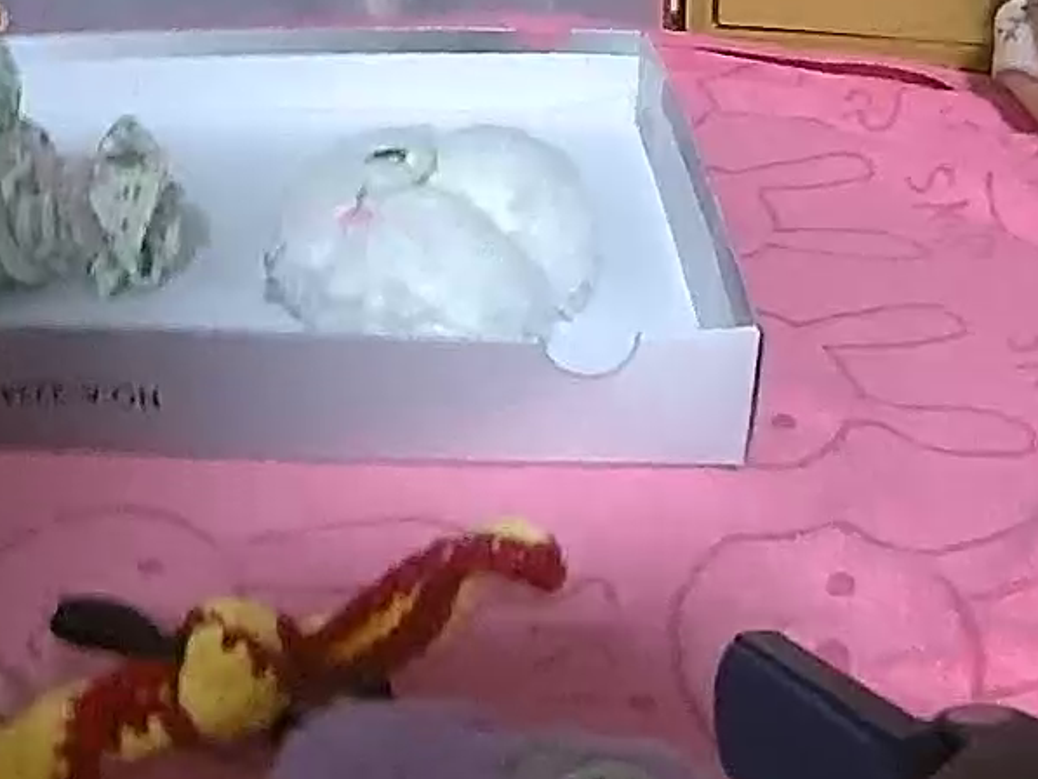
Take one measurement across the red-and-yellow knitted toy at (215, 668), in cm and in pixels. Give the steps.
Actual span ~ 2.2 cm
Edge pixels: (187, 618), (254, 736)
Span in the image = sqrt((254 - 187)**2 + (736 - 618)**2) = 136 px
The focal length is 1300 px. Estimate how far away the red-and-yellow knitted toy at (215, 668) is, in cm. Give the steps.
Depth = focal length * actual span / span in the image = 1300 * 2.2 / 136 = 21.0 cm
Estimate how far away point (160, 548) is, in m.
0.263
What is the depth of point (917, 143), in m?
0.437
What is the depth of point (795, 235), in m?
0.388
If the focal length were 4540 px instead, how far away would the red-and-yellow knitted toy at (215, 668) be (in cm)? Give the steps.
Depth = focal length * actual span / span in the image = 4540 * 2.2 / 136 = 73.4 cm
